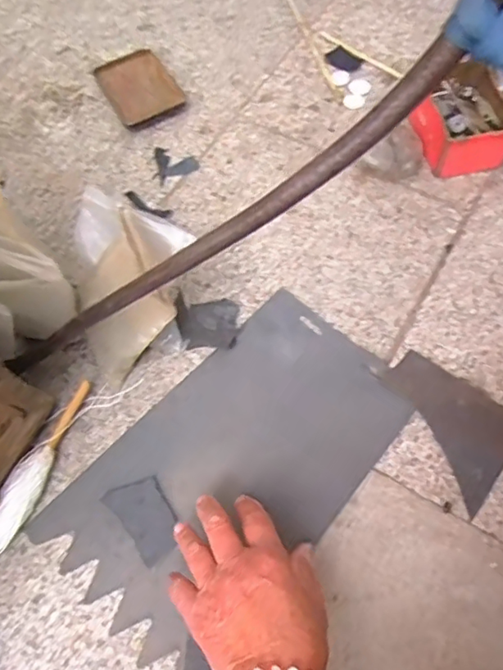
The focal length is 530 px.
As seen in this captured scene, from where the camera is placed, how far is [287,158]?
0.615 metres

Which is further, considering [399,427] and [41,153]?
[41,153]

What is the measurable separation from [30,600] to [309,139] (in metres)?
0.553

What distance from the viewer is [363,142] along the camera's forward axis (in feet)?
0.813

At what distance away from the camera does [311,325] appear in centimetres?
52.6

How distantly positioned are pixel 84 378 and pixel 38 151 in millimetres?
301

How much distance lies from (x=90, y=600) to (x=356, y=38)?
2.343 ft

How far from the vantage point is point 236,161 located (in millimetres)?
620

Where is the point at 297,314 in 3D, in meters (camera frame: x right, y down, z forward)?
(0.047, -0.021, 0.531)

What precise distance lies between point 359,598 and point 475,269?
1.092ft

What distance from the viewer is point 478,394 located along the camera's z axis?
48.0cm

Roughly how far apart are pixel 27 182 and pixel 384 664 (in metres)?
0.599

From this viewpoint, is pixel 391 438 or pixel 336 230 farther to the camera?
pixel 336 230

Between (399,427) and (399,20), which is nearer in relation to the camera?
(399,427)

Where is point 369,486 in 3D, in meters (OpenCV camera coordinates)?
(0.101, 0.130, 0.449)

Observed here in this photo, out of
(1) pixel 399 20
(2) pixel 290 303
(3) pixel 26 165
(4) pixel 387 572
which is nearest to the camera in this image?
(4) pixel 387 572

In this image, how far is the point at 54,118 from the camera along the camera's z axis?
2.150ft

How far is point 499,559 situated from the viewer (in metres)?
0.418

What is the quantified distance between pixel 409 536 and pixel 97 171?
1.666ft

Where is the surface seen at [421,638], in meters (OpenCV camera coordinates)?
(0.129, 0.231, 0.400)

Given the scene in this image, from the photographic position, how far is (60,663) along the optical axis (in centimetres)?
42.0

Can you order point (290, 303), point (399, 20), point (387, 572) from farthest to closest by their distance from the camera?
1. point (399, 20)
2. point (290, 303)
3. point (387, 572)

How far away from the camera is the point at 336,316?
531 millimetres
